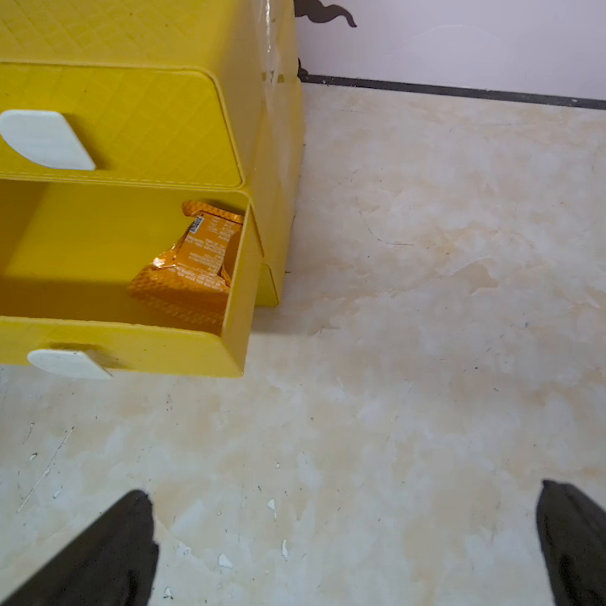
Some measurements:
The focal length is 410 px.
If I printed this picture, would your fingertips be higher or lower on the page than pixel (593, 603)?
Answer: Higher.
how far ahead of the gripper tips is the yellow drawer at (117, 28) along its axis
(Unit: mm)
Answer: 161 millimeters.
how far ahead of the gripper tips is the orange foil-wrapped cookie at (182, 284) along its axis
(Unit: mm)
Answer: 183 millimeters.
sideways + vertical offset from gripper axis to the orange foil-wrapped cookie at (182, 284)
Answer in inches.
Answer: 4.5 inches left, then 1.6 inches down.
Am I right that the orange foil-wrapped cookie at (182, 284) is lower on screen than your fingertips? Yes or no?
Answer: No.
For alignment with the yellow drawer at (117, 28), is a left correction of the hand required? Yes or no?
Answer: Yes.
